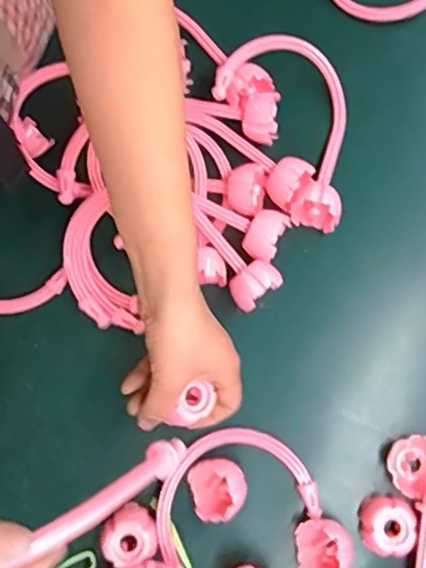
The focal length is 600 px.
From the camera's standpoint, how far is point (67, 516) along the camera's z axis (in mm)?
338

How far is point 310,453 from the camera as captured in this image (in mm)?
545

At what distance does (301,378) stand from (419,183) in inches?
9.36

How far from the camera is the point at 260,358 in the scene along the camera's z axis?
56.9 cm

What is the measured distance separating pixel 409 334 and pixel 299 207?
0.165m

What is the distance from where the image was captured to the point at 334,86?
0.593 meters

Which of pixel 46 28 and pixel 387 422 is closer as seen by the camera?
pixel 387 422

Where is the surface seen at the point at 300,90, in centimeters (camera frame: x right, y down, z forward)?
(9.0, -19.9, 60.0)

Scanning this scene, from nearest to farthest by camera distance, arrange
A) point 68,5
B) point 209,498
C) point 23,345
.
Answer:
point 68,5 → point 209,498 → point 23,345

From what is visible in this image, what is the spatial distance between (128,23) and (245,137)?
0.809 feet

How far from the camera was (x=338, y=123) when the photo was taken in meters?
0.589

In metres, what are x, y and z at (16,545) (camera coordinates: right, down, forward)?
(-0.096, 0.128, 0.311)

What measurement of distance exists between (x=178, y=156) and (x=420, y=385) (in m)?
0.333

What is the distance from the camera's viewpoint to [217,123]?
0.588 metres

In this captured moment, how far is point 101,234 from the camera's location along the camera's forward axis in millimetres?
589

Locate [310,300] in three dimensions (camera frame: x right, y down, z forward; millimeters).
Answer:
(96, 16, 582)

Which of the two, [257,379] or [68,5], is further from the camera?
[257,379]

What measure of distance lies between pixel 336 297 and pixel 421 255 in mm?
99

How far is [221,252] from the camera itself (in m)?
0.555

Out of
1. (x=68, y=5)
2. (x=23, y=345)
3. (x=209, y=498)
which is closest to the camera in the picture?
(x=68, y=5)

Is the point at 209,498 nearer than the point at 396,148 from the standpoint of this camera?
Yes

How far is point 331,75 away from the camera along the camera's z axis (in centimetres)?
59.2

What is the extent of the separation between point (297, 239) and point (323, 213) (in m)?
0.043
